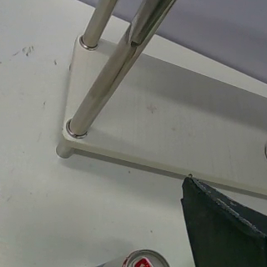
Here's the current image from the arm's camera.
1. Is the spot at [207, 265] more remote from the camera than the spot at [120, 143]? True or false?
False.
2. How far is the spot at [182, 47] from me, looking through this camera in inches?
I'd estimate 28.0 in.
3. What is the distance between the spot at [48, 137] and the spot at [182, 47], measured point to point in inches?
Just about 15.0 in.
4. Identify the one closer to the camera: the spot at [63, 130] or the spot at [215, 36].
I'd say the spot at [63, 130].
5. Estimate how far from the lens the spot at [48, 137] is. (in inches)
18.5 in or so.
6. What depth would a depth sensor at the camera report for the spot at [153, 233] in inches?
The camera is 18.6 in from the spot at [153, 233].
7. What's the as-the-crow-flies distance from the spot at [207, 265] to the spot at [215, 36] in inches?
Estimated: 25.3 in.
